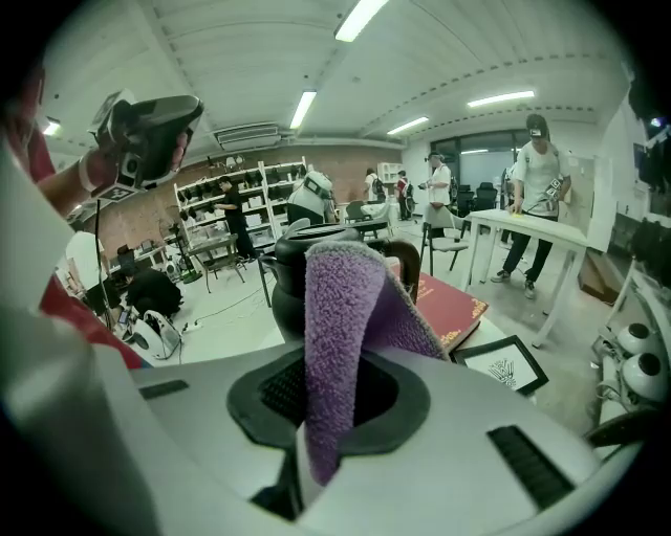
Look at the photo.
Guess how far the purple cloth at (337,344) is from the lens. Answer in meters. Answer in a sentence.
From the viewpoint of this photo, the purple cloth at (337,344) is 0.070 meters away.

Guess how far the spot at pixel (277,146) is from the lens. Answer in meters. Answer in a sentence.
From the viewpoint of this photo, the spot at pixel (277,146) is 3.411 meters away.

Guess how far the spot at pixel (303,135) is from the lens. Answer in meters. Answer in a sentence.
From the viewpoint of this photo, the spot at pixel (303,135) is 3.572 meters away.

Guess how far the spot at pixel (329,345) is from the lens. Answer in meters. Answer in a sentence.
From the viewpoint of this photo, the spot at pixel (329,345) is 0.070 meters away.

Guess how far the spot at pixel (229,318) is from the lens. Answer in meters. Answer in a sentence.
From the viewpoint of this photo, the spot at pixel (229,318) is 1.420 meters away.

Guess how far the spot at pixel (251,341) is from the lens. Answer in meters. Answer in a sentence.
From the viewpoint of this photo, the spot at pixel (251,341) is 1.126 meters away.

